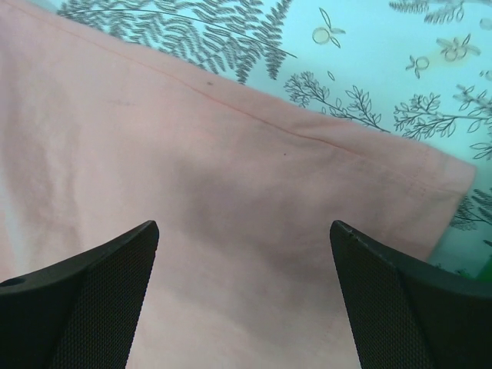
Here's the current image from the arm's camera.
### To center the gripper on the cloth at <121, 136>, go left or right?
left

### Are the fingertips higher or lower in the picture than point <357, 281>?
higher

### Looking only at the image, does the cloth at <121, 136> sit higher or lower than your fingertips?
higher

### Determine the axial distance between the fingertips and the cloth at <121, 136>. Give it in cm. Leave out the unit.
7.0

